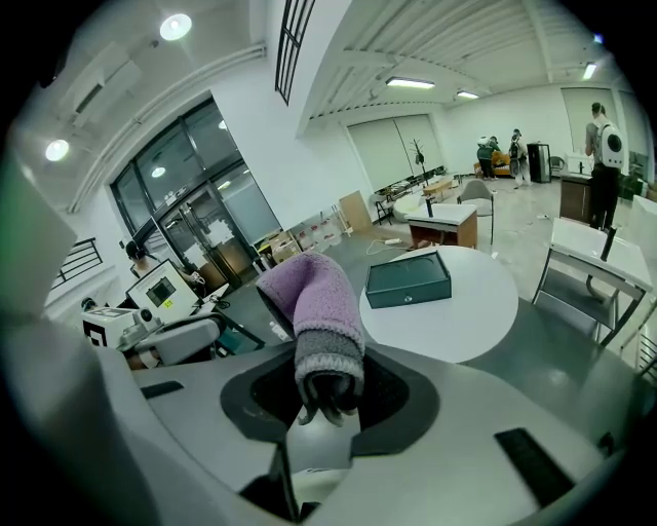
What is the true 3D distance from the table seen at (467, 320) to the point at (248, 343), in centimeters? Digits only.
193
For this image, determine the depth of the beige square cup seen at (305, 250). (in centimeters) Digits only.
beige square cup not visible
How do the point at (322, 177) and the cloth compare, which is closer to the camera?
cloth
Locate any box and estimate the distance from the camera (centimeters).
(410, 278), 40 cm
